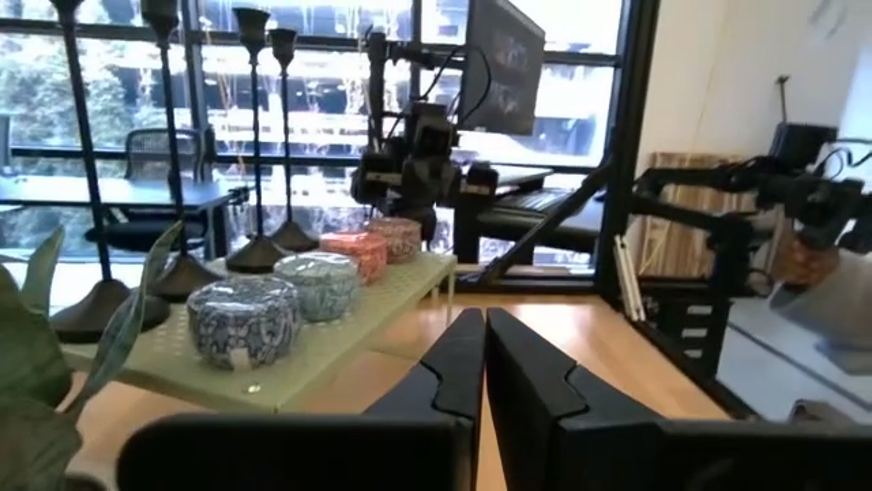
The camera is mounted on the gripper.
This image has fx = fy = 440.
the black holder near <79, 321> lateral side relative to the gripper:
left
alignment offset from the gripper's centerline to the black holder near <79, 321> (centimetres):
24.3 to the left, 8.4 down
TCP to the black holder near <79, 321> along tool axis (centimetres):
15.1
